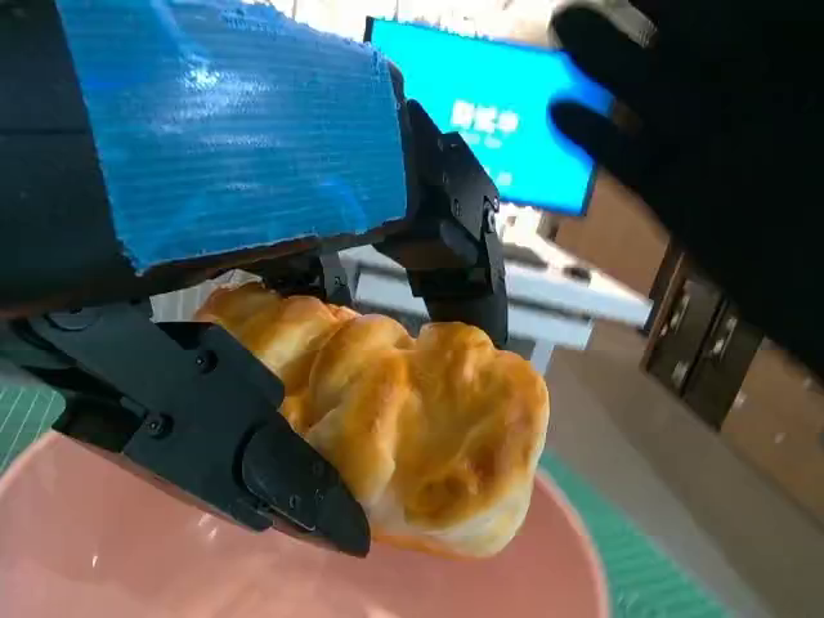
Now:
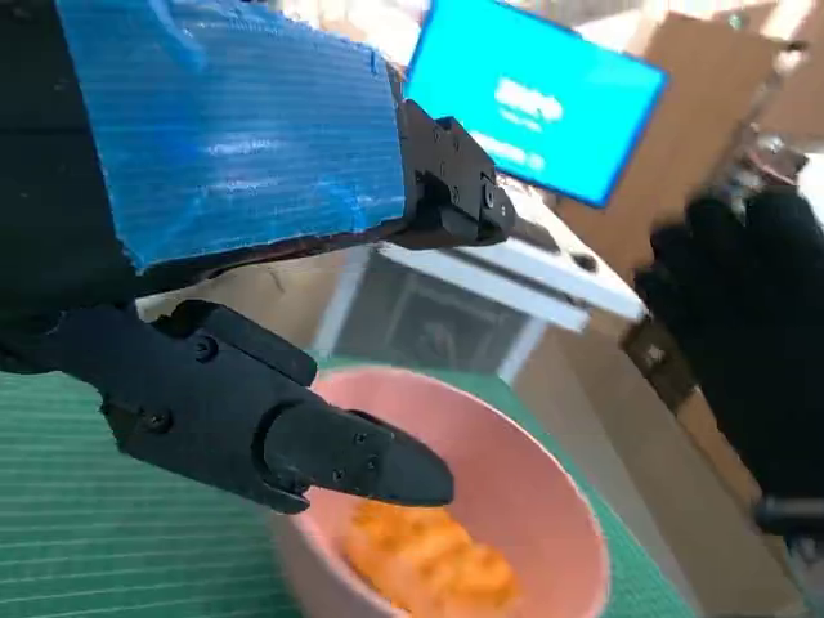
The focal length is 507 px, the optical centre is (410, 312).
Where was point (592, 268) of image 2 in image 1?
[585, 277]
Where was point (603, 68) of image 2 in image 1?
[553, 73]
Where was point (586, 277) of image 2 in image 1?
[581, 286]
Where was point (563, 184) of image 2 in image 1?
[534, 196]
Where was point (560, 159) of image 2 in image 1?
[528, 171]
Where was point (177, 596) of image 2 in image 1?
out of view
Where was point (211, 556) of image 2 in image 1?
out of view
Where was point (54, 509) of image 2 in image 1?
out of view
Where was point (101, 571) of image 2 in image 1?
out of view
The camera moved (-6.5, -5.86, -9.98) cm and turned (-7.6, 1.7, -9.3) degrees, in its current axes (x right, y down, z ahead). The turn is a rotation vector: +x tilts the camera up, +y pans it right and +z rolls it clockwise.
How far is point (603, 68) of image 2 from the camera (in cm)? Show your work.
Same point in image 1: (553, 73)
Lens distortion: small
Without the rotation = (553, 73) rotated by (7.6, -1.7, 9.3) degrees = (591, 16)
Disparity in y = 16 - 68 = -52 px
Pixels from centre = 16 - 312 = -296 px
Depth = (focal length * move down - pixels from centre * move ahead) / disparity = (507 * (-5.86) - (-296) * (-9.98)) / (-52) = (-2971.02 - 2954.08) / (-52) = -5925.1 / (-52) = 113.9 cm
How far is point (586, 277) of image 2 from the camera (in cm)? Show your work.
Same point in image 1: (581, 286)
Lens distortion: small
Without the rotation = (581, 286) rotated by (7.6, -1.7, 9.3) degrees = (574, 246)
Disparity in y = 246 - 277 = -31 px
Pixels from centre = 246 - 312 = -66 px
Depth = (focal length * move down - pixels from centre * move ahead) / disparity = (507 * (-5.86) - (-66) * (-9.98)) / (-31) = (-2971.02 - 658.68) / (-31) = -3629.7 / (-31) = 117.1 cm
